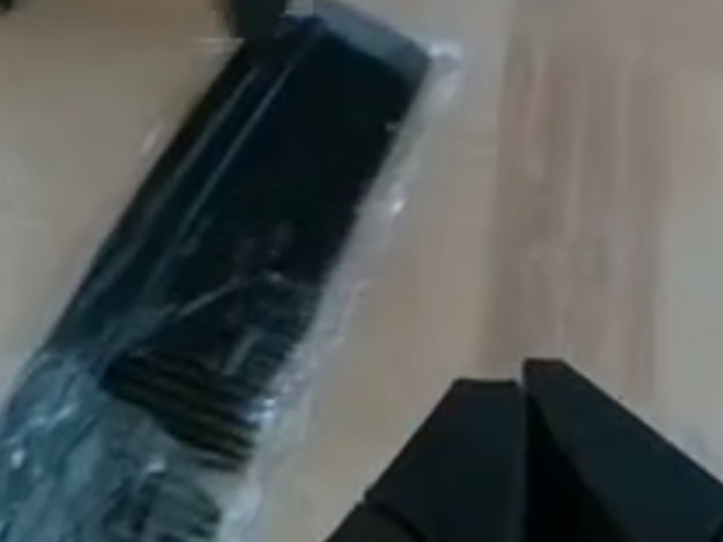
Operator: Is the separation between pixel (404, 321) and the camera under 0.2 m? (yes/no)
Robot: yes
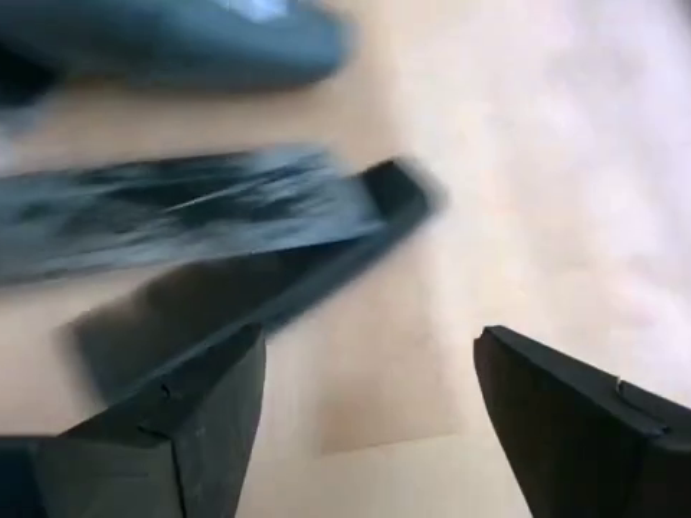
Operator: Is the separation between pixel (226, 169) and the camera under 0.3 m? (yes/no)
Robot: yes
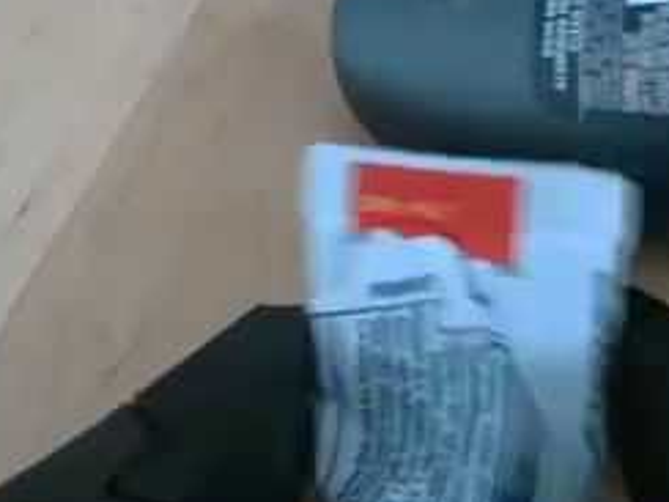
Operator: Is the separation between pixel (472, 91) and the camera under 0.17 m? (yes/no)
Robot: yes
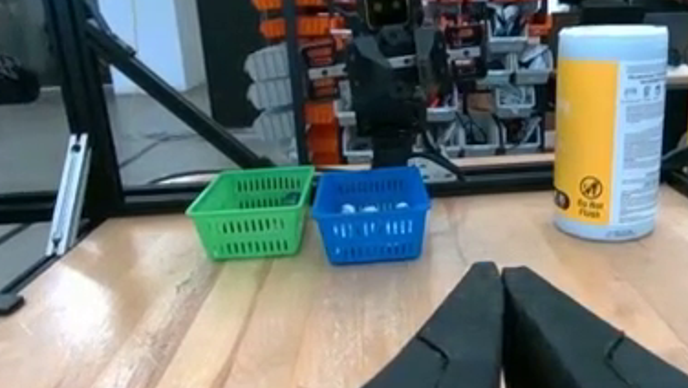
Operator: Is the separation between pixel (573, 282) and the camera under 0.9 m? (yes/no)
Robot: yes
